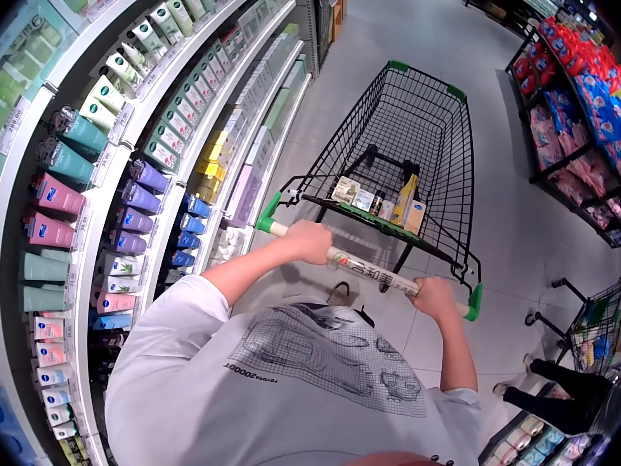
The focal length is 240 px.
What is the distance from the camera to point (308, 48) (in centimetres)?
131.3

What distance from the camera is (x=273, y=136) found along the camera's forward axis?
132.3 cm

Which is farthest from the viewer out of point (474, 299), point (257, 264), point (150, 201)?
point (150, 201)

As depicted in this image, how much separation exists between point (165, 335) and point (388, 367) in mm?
267

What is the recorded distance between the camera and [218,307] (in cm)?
32.9

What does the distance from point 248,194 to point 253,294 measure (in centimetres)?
60.9

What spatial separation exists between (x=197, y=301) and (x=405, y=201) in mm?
872

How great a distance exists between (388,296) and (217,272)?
47.66 inches

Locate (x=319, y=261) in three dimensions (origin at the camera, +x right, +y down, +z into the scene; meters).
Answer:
(0.017, 0.053, 0.437)

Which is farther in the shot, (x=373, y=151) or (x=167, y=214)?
(x=373, y=151)

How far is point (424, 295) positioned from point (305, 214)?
1.076m

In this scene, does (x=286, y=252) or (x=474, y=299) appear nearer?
(x=286, y=252)

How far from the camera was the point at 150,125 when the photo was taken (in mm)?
482

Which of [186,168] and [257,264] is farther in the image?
[186,168]

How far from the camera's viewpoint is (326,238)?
0.437 m

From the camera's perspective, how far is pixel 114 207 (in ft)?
1.527

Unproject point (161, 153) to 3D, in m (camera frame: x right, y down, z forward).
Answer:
(-0.433, -0.232, 0.567)

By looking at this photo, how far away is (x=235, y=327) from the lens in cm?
24.0

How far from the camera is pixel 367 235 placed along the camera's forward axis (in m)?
1.387

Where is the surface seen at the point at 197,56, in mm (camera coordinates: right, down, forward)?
(-347, -545, 525)

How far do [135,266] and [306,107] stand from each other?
1.555m

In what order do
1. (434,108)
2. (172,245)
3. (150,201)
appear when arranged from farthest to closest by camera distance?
(434,108), (172,245), (150,201)

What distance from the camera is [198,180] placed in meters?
0.952
